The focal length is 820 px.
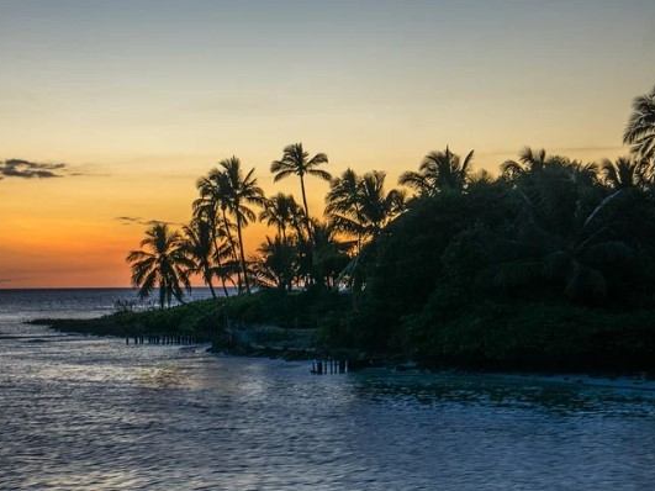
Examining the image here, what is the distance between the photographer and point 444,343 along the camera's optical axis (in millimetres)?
41322

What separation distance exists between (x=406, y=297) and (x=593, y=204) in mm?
11375

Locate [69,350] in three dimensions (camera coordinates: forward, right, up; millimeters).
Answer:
(64277, -20447, -8377)

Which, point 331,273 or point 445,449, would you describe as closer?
point 445,449

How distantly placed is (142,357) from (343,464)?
38.7m

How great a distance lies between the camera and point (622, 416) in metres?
29.3

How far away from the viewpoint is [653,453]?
76.6 feet

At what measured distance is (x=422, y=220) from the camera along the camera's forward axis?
48.1 m

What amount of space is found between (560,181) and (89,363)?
3174 centimetres

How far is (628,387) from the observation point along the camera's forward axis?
118 feet

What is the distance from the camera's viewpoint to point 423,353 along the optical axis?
43401 mm

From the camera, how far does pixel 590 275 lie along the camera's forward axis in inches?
1601

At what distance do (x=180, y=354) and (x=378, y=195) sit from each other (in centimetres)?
1918

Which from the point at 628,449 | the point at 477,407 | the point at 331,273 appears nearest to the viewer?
the point at 628,449

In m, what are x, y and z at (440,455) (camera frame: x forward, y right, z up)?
(23.42, 3.18, -5.91)

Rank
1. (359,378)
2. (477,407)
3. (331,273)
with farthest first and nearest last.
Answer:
1. (331,273)
2. (359,378)
3. (477,407)

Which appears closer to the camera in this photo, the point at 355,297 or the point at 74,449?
the point at 74,449

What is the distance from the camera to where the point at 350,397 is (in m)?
35.4

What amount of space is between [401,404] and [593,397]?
25.3ft

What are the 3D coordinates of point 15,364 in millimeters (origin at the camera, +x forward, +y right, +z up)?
(53124, -20541, -7847)

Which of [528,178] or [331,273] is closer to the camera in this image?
[528,178]

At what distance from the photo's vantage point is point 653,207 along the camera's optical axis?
4733 cm

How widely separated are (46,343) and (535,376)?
158 ft
